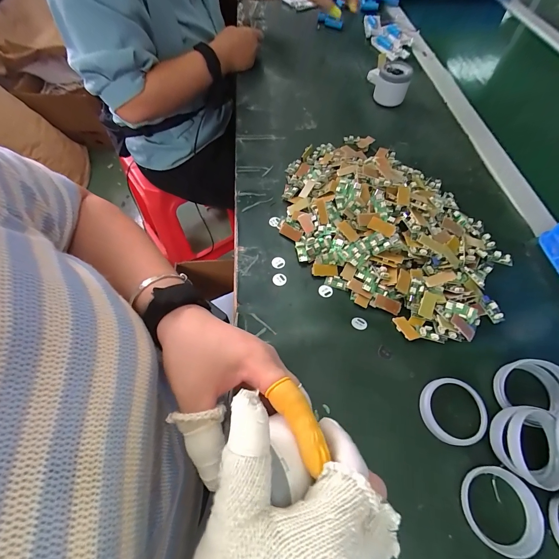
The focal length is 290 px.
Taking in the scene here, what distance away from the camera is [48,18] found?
1.749m

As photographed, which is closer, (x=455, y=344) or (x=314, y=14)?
(x=455, y=344)

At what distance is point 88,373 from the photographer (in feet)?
0.537

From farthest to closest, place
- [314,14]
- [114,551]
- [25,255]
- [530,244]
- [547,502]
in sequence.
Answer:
1. [314,14]
2. [530,244]
3. [547,502]
4. [25,255]
5. [114,551]

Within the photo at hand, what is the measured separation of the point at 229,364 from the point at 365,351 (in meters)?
0.166

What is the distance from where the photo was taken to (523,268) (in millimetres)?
381

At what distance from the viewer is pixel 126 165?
90.8 cm

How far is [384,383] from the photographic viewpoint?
293 mm

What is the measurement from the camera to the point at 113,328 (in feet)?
0.616

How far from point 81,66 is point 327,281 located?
532 mm

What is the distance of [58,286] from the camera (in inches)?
6.86

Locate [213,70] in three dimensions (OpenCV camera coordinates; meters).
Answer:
(-0.128, -0.405, 0.557)

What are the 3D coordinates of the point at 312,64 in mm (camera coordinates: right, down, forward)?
(77, -503, 673)

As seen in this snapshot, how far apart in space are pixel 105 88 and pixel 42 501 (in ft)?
1.956

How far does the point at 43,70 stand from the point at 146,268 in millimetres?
2008

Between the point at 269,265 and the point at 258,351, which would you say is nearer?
the point at 258,351

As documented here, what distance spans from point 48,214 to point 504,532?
0.459 metres

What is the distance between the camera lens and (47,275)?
173 mm

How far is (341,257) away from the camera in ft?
1.158

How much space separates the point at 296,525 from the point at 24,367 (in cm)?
15.6

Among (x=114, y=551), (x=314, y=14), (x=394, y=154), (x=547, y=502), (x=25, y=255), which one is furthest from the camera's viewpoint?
(x=314, y=14)

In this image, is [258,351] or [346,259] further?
[346,259]

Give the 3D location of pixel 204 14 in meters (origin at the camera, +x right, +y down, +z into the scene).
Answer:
(-0.162, -0.570, 0.617)
